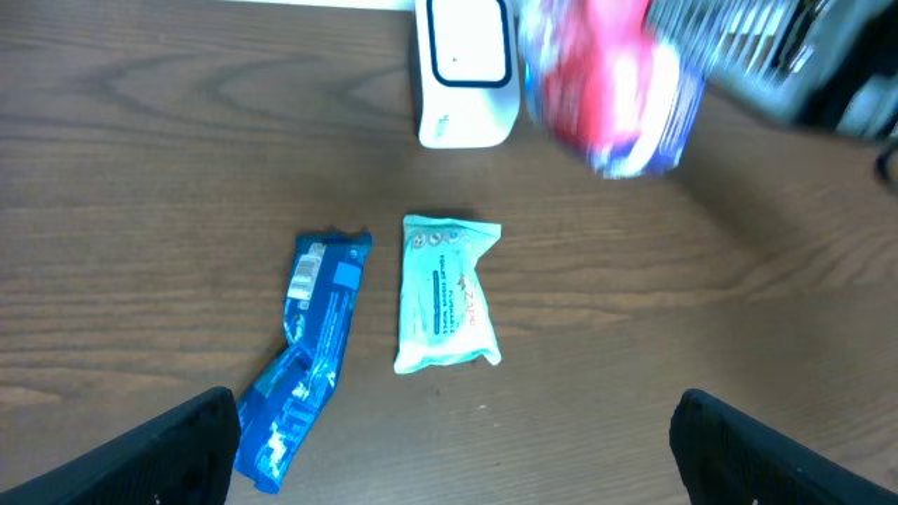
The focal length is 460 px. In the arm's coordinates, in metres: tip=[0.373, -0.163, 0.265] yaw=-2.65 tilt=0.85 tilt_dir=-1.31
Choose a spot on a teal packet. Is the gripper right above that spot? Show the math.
Teal packet: pixel (446, 335)
Spot straight below the gripper: (357, 423)
Error right in the picture ≈ 0.059 m
Error up in the picture ≈ 0.063 m
Picture right, in the arm's axes = (cos(yaw), sin(yaw)) = (cos(-2.65), sin(-2.65)) = (-0.882, -0.472)
Picture up, in the arm's axes = (-sin(yaw), cos(yaw)) = (0.472, -0.882)
Move = error right × picture right + error up × picture up = 0.059 × (-0.882, -0.472) + 0.063 × (0.472, -0.882) = (-0.022, -0.083) m
Goal = tip + move = (0.373, -0.163) + (-0.022, -0.083) = (0.351, -0.246) m
Distance to move = √((-0.022)² + (-0.083)²) = 0.086 m
Lined up (within 0.02 m)? 0.086 ≥ 0.02, so no
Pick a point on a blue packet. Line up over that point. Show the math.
Blue packet: pixel (282, 404)
Spot straight below the gripper: (357, 423)
Error right in the picture ≈ -0.053 m
Error up in the picture ≈ 0.011 m
Picture right, in the arm's axes = (cos(yaw), sin(yaw)) = (cos(-2.65), sin(-2.65)) = (-0.882, -0.472)
Picture up, in the arm's axes = (-sin(yaw), cos(yaw)) = (0.472, -0.882)
Move = error right × picture right + error up × picture up = -0.053 × (-0.882, -0.472) + 0.011 × (0.472, -0.882) = (0.052, 0.015) m
Goal = tip + move = (0.373, -0.163) + (0.052, 0.015) = (0.425, -0.148) m
Distance to move = √(0.052² + 0.015²) = 0.054 m
Already lined up (within 0.02 m)? 0.054 ≥ 0.02, so no
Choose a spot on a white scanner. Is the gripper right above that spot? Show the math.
White scanner: pixel (463, 55)
Spot straight below the gripper: (357, 423)
Error right in the picture ≈ 0.059 m
Error up in the picture ≈ 0.293 m
Picture right, in the arm's axes = (cos(yaw), sin(yaw)) = (cos(-2.65), sin(-2.65)) = (-0.882, -0.472)
Picture up, in the arm's axes = (-sin(yaw), cos(yaw)) = (0.472, -0.882)
Move = error right × picture right + error up × picture up = 0.059 × (-0.882, -0.472) + 0.293 × (0.472, -0.882) = (0.086, -0.286) m
Goal = tip + move = (0.373, -0.163) + (0.086, -0.286) = (0.459, -0.449) m
Distance to move = √(0.086² + (-0.286)²) = 0.299 m
Lined up (within 0.02 m)? 0.299 ≥ 0.02, so no
